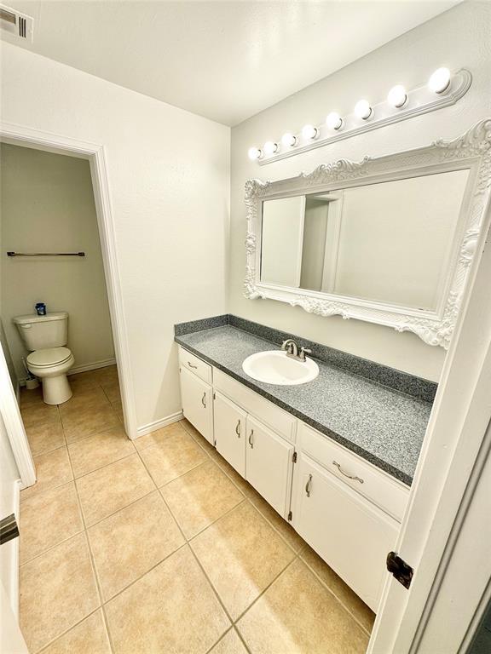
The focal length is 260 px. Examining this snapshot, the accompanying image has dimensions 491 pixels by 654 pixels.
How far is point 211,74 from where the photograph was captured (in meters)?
1.34

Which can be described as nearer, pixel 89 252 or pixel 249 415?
pixel 249 415

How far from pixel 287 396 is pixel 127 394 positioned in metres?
1.27

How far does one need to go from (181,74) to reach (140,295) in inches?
48.4

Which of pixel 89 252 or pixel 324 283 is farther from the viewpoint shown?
pixel 89 252

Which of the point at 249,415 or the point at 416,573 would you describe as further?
the point at 249,415

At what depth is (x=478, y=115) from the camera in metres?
0.93

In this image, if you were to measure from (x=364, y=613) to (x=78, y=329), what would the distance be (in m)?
3.19

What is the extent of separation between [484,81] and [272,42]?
33.0 inches

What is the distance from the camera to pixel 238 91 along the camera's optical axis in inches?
58.1

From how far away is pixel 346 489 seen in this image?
1024mm

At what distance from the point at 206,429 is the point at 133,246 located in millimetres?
1343

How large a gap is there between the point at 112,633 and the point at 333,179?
2233 millimetres

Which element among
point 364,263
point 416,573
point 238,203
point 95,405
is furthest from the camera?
point 95,405

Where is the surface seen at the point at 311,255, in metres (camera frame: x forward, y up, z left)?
(1.57, 0.43, -0.40)

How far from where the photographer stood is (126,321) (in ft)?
5.84

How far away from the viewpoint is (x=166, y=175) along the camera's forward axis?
1.72m

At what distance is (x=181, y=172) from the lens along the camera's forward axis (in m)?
1.77

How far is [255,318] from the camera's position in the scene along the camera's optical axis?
201 centimetres

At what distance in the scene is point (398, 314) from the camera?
1.21 meters

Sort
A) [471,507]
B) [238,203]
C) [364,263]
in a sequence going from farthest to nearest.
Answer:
1. [238,203]
2. [364,263]
3. [471,507]

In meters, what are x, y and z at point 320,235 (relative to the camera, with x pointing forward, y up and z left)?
(1.51, 0.53, -0.43)

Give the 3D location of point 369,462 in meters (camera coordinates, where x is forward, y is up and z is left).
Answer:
(0.93, -0.48, -0.44)
